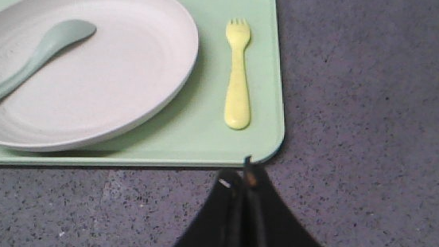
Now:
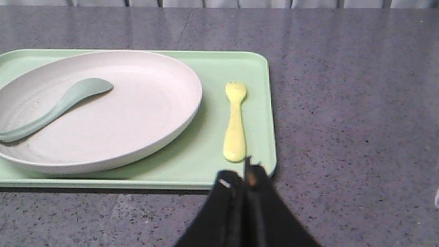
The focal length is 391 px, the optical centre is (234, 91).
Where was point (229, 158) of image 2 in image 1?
[231, 125]
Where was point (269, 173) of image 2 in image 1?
[276, 146]
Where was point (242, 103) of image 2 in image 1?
[245, 50]
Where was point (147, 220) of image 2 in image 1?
[142, 203]
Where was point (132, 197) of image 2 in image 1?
[124, 174]
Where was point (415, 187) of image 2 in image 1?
out of view
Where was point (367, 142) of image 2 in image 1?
[387, 99]
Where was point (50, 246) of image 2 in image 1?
[37, 236]
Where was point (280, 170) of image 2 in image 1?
[288, 138]
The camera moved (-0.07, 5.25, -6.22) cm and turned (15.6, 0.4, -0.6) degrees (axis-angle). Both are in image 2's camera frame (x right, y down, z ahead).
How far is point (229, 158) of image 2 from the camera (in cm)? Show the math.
Match in image 1: (231, 125)
Lens distortion: small
Without the rotation = (231, 125) rotated by (-15.6, -0.4, 0.6) degrees = (227, 238)
Parallax in y = 238 − 158 = 80 px
Pixels from centre = 238 − 91 = 147 px
Depth = (focal length × move down − pixels from centre × move ahead) / parallax = (391 × 5.25 − 147 × (-6.22)) / 80 = (2052.75 − (-914.34)) / 80 = 2967.09 / 80 = 37.1 cm
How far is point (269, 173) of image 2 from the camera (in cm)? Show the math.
Match in image 1: (276, 146)
Lens distortion: small
Without the rotation = (276, 146) rotated by (-15.6, -0.4, 0.6) degrees = (275, 262)
Parallax in y = 262 − 173 = 89 px
Pixels from centre = 262 − 91 = 171 px
Depth = (focal length × move down − pixels from centre × move ahead) / parallax = (391 × 5.25 − 171 × (-6.22)) / 89 = (2052.75 − (-1063.62)) / 89 = 3116.37 / 89 = 35.0 cm
